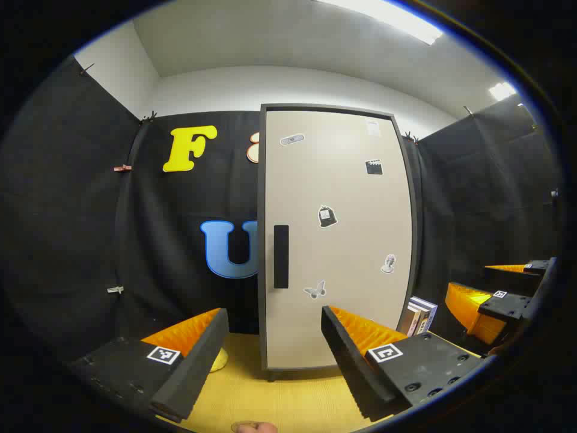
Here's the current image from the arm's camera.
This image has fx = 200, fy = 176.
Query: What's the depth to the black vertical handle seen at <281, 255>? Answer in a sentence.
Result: From the lens, the black vertical handle seen at <281, 255> is about 0.361 m away.
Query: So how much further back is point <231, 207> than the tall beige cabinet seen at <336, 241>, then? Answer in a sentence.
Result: Point <231, 207> is more remote from the camera than the tall beige cabinet seen at <336, 241> by 0.416 m.
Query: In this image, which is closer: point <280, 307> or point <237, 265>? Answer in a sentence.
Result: Between point <280, 307> and point <237, 265>, the one closer to the camera is point <280, 307>.
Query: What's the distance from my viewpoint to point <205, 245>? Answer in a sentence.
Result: Point <205, 245> has a depth from the camera of 0.759 m.
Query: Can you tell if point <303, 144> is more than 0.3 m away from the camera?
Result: yes
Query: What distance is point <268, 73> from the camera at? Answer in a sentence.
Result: The camera sees point <268, 73> at a depth of 1.030 m.
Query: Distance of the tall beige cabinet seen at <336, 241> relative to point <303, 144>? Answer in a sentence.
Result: Between point <303, 144> and the tall beige cabinet seen at <336, 241>, the distance is 0.257 m.
